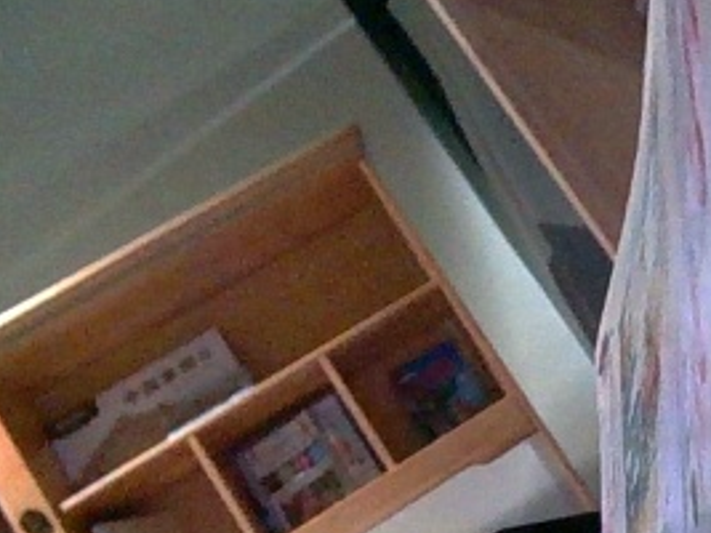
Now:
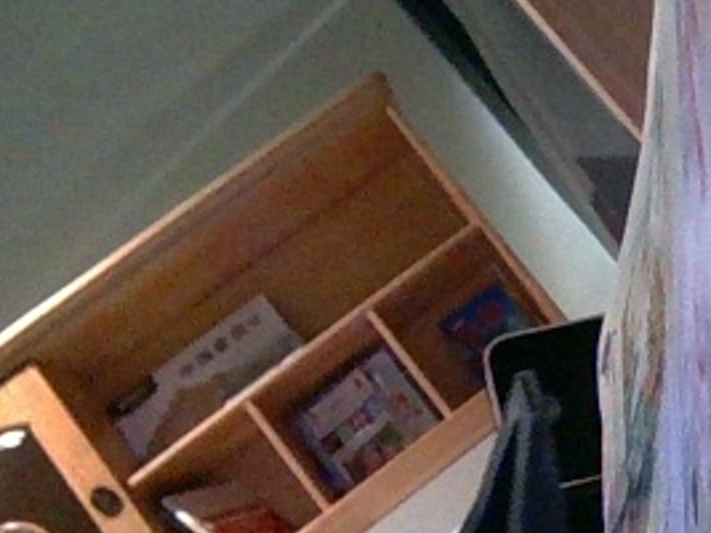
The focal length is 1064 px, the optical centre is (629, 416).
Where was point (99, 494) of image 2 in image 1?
[29, 516]
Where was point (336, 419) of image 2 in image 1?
[278, 461]
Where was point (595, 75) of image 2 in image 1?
[579, 197]
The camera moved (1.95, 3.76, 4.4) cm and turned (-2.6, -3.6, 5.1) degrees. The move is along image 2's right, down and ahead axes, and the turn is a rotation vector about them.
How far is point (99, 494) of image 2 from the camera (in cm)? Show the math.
In image 1: (29, 516)
Lens distortion: too large to triangulate
Depth: about 165.9 cm
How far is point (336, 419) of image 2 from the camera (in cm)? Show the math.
In image 1: (278, 461)
Lens distortion: small
Corrected for the turn = (278, 461) rotated by (2.6, 3.6, -5.1) degrees = (354, 440)
Shift in y = 440 - 419 = 21 px
Pixels from centre = 440 - 416 = 24 px
Depth = (focal length * move down - pixels from centre * move ahead) / shift = (1064 * 3.76 - 24 * 4.4) / 21 = (4000.64 - 105.6) / 21 = 3895.04 / 21 = 185.5 cm
